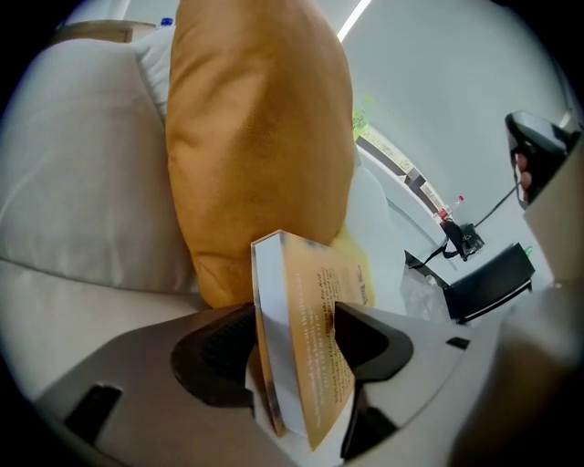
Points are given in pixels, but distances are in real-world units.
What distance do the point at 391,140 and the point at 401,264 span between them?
617 millimetres

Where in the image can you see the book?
[306, 337]

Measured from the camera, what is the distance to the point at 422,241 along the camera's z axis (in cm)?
68.0

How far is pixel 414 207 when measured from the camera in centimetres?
55.7

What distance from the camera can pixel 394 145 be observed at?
551mm

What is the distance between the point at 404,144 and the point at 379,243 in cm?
61.1

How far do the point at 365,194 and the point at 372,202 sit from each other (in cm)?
3.6

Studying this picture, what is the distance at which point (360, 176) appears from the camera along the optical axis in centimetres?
43.6

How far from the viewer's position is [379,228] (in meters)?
0.403

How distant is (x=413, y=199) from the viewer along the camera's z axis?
0.533 m

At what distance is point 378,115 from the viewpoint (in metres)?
0.479

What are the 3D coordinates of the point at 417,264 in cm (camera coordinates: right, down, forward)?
(93.1, 24.6, 82.1)

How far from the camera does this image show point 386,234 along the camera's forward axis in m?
0.403

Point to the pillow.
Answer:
[255,154]

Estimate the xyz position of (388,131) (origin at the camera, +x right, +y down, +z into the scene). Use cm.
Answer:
(47.1, -50.5, 51.7)

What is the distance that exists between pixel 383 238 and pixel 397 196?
318mm
